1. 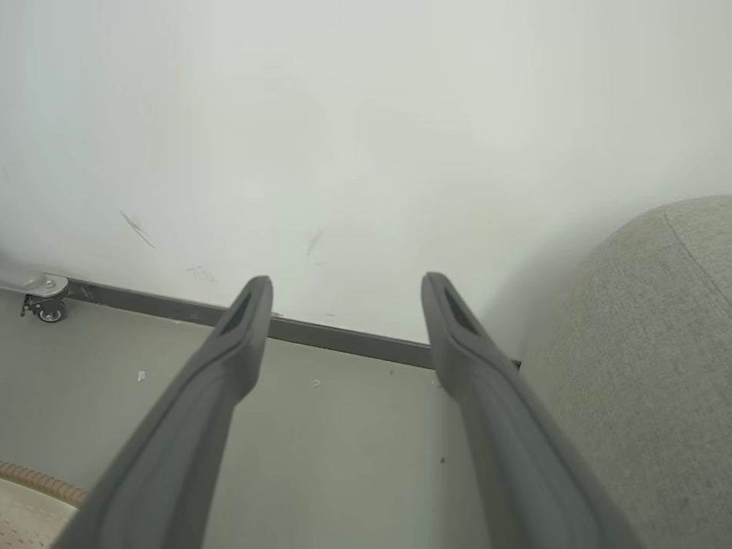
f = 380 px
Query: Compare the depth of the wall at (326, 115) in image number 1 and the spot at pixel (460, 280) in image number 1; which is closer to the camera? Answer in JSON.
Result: {"answer": "wall at (326, 115) in image number 1"}
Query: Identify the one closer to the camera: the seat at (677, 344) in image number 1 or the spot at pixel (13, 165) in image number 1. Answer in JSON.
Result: {"answer": "seat at (677, 344) in image number 1"}
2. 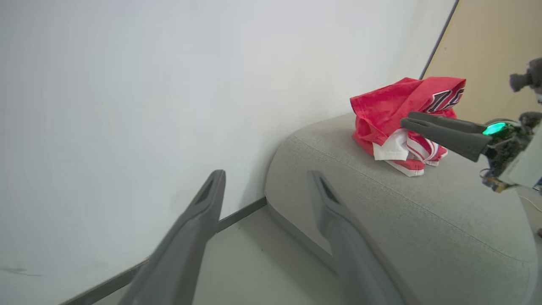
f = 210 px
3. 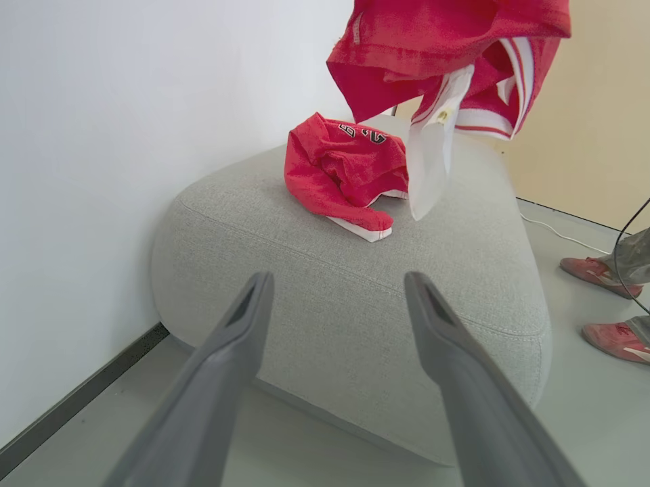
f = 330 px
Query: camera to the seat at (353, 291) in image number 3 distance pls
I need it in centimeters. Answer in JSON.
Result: {"answer_cm": 38.3}
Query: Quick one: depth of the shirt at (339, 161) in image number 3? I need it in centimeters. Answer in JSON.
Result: {"answer_cm": 40.6}
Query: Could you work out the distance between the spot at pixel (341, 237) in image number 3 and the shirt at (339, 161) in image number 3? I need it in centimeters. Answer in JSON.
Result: {"answer_cm": 9.4}
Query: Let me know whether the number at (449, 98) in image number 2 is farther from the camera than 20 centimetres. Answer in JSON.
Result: {"answer": true}
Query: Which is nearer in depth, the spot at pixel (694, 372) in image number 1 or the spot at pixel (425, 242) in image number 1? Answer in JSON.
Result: {"answer": "spot at pixel (694, 372) in image number 1"}
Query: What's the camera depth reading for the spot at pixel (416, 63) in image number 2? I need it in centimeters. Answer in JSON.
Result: {"answer_cm": 128.0}
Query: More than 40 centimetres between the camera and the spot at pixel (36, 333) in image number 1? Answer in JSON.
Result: {"answer": true}
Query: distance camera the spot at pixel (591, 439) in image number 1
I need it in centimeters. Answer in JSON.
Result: {"answer_cm": 25.2}
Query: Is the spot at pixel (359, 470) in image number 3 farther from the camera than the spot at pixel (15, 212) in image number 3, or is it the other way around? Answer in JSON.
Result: {"answer": "spot at pixel (359, 470) in image number 3"}
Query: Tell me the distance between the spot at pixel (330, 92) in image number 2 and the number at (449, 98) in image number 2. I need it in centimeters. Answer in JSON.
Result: {"answer_cm": 36.8}
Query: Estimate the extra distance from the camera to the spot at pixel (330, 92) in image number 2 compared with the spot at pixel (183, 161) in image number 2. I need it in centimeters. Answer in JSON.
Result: {"answer_cm": 28.2}
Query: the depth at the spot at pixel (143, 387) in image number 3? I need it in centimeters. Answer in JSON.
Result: {"answer_cm": 56.0}
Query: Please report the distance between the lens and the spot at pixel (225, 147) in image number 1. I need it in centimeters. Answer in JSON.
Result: {"answer_cm": 40.1}
